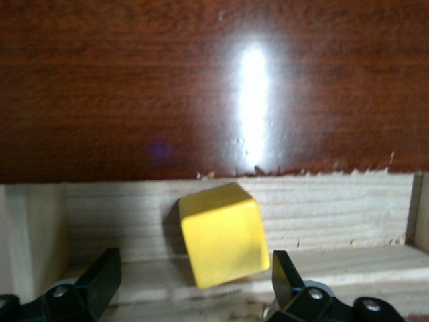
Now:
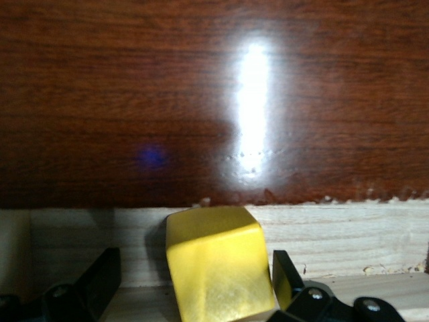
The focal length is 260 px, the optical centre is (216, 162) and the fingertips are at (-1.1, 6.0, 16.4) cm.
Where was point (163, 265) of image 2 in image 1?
[176, 241]
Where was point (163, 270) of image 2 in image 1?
[177, 245]
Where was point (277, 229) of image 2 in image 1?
[273, 208]
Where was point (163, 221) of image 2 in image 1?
[175, 203]
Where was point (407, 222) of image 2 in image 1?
[388, 200]
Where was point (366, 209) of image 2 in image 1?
[350, 190]
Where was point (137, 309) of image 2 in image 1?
[156, 275]
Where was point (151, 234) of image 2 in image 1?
[166, 214]
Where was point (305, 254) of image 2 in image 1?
[298, 229]
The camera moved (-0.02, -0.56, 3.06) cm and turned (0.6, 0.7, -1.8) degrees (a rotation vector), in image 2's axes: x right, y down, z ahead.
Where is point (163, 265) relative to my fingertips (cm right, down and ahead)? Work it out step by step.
Same point in image 1: (176, 241)
Lens distortion: small
Corrected for the turn = (176, 241) rotated by (-0.6, -0.7, 1.8) degrees = (170, 243)
Parallax in y = 243 − 265 = -22 px
Pixels from centre = 243 − 162 = 81 px
Depth = (focal length × move down − pixels from centre × move ahead) / parallax = (260 × (-0.56) − 81 × 3.06) / (-22) = (-145.6 − 247.86) / (-22) = -393.46 / (-22) = 17.9 cm
Right of the camera = (x − centre x) × depth / focal length = (163 − 216) × 17.9 / 260 = -3.6 cm
Down from the camera = (y − centre y) × depth / focal length = (265 − 162) × 17.9 / 260 = 7.1 cm
From the fingertips = (right, down, depth) − fingertips = (-3.6, 7.1, 17.9) − (-1.1, 6.0, 16.4) = (-2.5, 1.1, 1.5) cm
Would the fingertips close on that exact spot? maybe
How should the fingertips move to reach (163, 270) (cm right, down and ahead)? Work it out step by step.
Same point in image 1: (177, 245)
Lens distortion: small
Corrected for the turn = (177, 245) rotated by (-0.6, -0.7, 1.8) degrees = (171, 247)
Parallax in y = 247 − 270 = -23 px
Pixels from centre = 247 − 162 = 85 px
Depth = (focal length × move down − pixels from centre × move ahead) / parallax = (260 × (-0.56) − 85 × 3.06) / (-23) = (-145.6 − 260.1) / (-23) = -405.7 / (-23) = 17.6 cm
Right of the camera = (x − centre x) × depth / focal length = (163 − 216) × 17.6 / 260 = -3.6 cm
Down from the camera = (y − centre y) × depth / focal length = (270 − 162) × 17.6 / 260 = 7.3 cm
From the fingertips = (right, down, depth) − fingertips = (-3.6, 7.3, 17.6) − (-1.1, 6.0, 16.4) = (-2.5, 1.3, 1.2) cm
Would the fingertips close on that exact spot? maybe
